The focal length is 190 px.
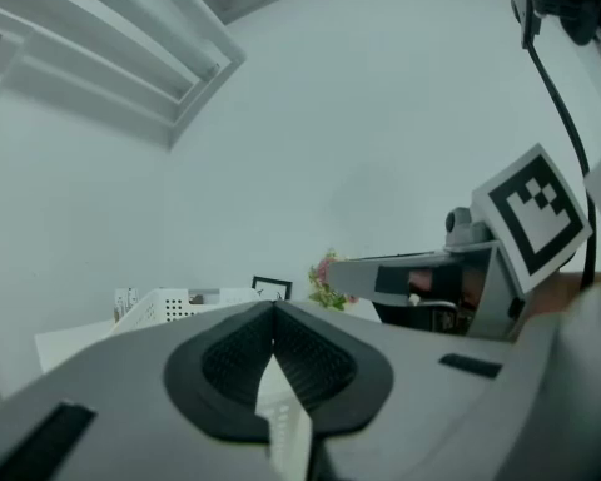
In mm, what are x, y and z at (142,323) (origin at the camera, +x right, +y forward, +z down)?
(-287, 274, 171)

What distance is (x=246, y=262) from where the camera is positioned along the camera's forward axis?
66.3 cm

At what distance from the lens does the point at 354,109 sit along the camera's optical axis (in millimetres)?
540

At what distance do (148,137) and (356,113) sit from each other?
92.0cm

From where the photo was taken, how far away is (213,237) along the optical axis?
2.345 ft

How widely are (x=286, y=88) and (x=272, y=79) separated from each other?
106 millimetres

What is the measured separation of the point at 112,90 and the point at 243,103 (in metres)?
0.61

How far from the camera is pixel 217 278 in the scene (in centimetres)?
70.4

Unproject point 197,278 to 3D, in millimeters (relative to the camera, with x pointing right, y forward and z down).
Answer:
(-436, 740, 177)

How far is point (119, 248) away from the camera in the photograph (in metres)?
0.60

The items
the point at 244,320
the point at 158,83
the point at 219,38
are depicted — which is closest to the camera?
the point at 244,320

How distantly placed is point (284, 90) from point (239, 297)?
772 millimetres

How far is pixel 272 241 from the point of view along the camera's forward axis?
2.071 ft

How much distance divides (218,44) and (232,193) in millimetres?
746

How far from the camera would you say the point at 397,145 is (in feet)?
1.65

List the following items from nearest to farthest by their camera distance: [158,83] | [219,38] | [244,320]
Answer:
[244,320] < [219,38] < [158,83]

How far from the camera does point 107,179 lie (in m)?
0.50

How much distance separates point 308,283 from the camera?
58.8 cm

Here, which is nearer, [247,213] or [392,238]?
[392,238]

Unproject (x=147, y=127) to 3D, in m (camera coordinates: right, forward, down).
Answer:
(-0.718, 0.610, -0.522)

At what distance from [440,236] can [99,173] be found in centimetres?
119.0

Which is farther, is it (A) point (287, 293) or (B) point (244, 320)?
(A) point (287, 293)

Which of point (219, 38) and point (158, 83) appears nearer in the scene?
point (219, 38)
